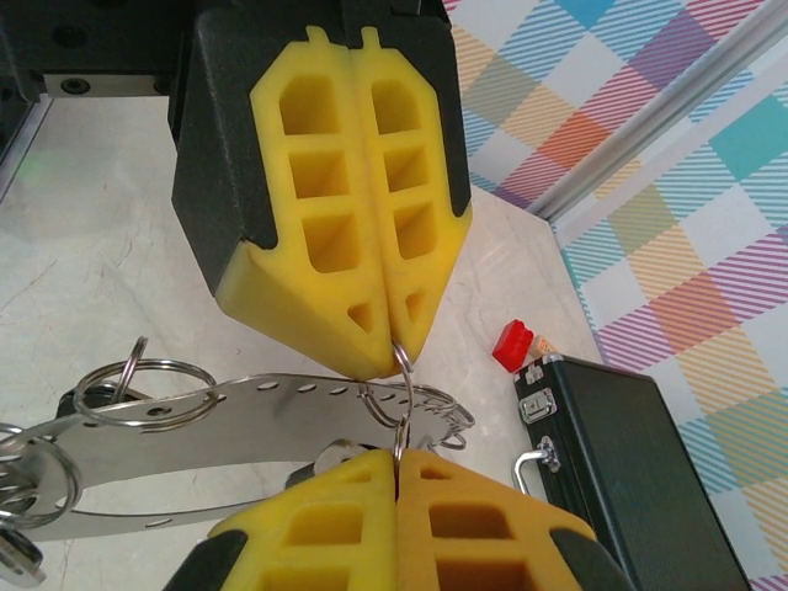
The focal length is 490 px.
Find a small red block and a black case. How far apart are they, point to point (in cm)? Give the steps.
Small red block: at (510, 351), depth: about 55.1 cm
Black case: at (628, 479), depth: about 46.2 cm
Offset in the image plane: about 14.6 cm
Depth offset = 55.1 - 46.2 = 8.9 cm
Straight-line distance = sqrt(offset in the image plane^2 + depth offset^2) = sqrt(14.6^2 + 8.9^2) = 17.1 cm
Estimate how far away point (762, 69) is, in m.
0.66
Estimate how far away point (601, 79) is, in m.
0.70
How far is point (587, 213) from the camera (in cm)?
83.7
